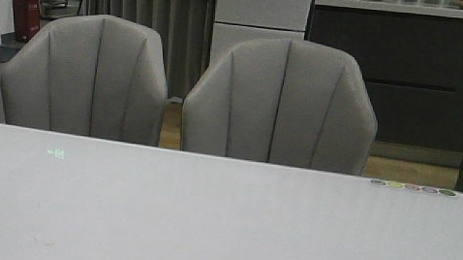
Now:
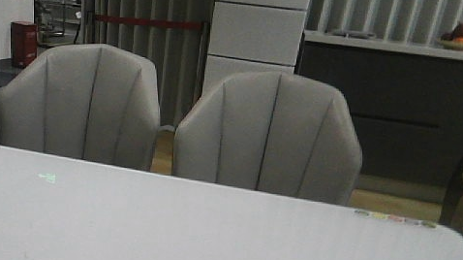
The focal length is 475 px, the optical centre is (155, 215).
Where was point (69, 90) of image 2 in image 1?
[73, 64]
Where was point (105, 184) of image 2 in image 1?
[113, 162]
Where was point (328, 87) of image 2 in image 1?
[340, 53]
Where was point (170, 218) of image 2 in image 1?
[181, 195]
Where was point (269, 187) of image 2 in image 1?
[281, 159]
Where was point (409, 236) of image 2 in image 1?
[427, 206]
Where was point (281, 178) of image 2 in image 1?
[293, 149]
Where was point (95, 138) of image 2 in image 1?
[101, 113]
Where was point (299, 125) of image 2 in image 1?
[311, 93]
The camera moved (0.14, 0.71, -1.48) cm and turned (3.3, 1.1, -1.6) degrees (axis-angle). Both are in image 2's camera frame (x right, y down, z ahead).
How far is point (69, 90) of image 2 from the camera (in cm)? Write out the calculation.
Match in image 1: (73, 64)
Lens distortion: small
Without the rotation = (73, 64) rotated by (-3.3, -1.1, 1.6) degrees = (69, 91)
Parallax in y = 91 - 90 = 1 px, too small to triangulate
Depth ≈ 144.3 cm
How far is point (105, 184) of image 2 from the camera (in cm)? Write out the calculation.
Match in image 1: (113, 162)
Lens distortion: small
Without the rotation = (113, 162) rotated by (-3.3, -1.1, 1.6) degrees = (105, 188)
Parallax in y = 188 - 184 = 4 px, too small to triangulate
Depth ≈ 84.9 cm
